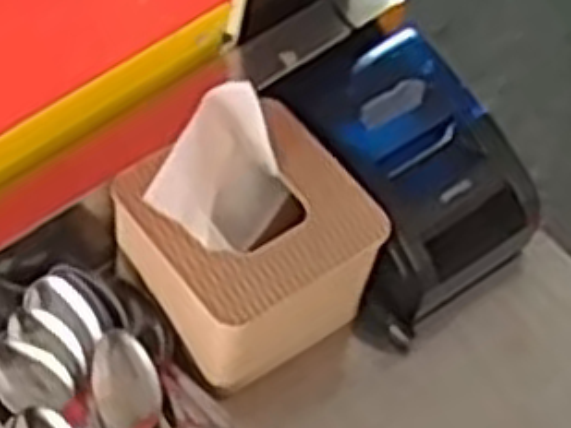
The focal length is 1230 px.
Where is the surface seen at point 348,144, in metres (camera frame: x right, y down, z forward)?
(0.039, -0.043, 0.791)

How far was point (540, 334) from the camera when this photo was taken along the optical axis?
2.705 ft

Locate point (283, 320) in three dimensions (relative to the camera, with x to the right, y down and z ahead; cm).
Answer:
(-0.2, 6.4, 74.9)

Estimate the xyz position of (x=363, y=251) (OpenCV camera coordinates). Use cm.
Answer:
(4.5, 2.3, 74.2)

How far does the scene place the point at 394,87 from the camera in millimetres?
796

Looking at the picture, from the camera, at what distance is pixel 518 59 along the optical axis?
206.7 cm

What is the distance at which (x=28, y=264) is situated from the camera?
75.8cm

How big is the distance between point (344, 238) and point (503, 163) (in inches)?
4.99

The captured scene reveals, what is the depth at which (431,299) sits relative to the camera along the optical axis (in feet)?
2.58

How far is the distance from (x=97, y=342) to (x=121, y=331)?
17 millimetres

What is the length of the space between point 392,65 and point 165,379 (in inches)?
9.95

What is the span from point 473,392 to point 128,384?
0.751ft

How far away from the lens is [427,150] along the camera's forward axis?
2.621 feet

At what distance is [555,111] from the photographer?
6.724 ft

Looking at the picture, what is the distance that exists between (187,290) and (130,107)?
0.526ft

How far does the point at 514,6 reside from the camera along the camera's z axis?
210.1cm

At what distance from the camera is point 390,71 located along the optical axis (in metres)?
0.82
